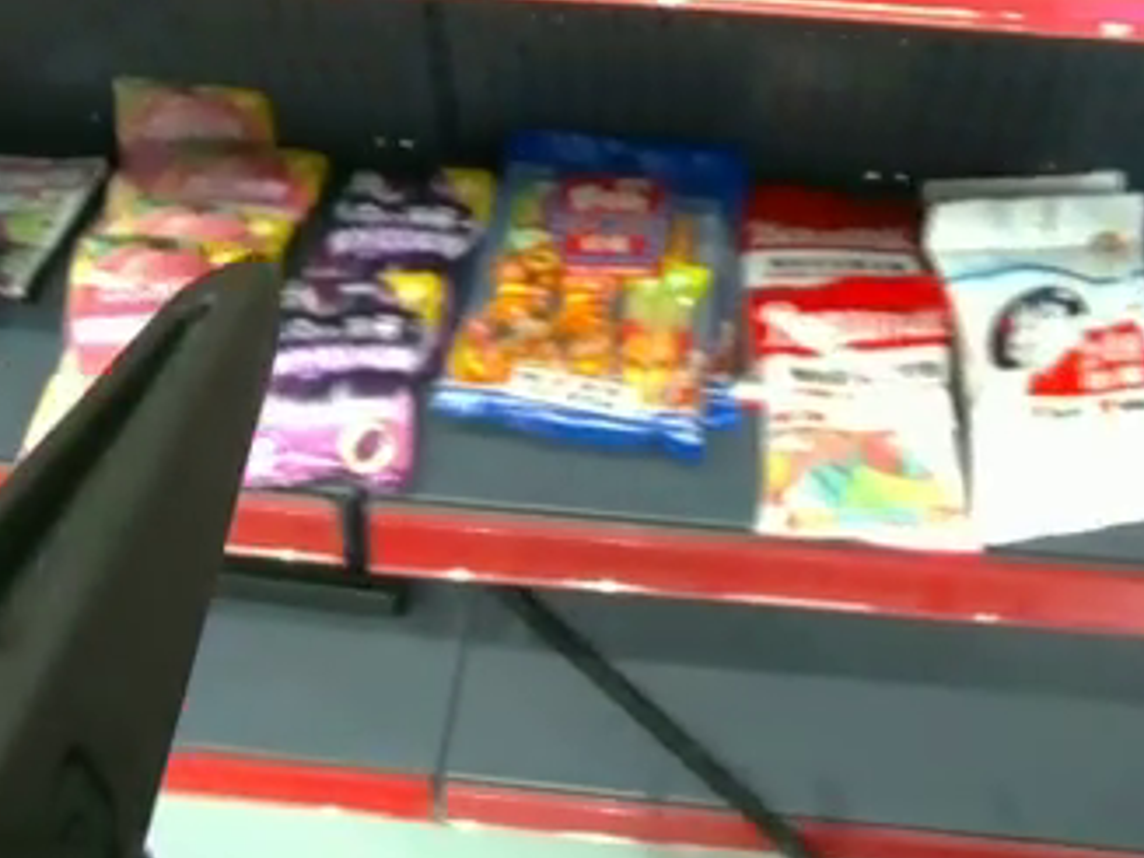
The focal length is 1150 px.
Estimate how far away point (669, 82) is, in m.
0.767
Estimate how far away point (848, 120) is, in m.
0.777
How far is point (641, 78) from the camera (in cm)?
76.7
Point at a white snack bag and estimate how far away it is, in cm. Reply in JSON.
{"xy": [1082, 457], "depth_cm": 65.7}
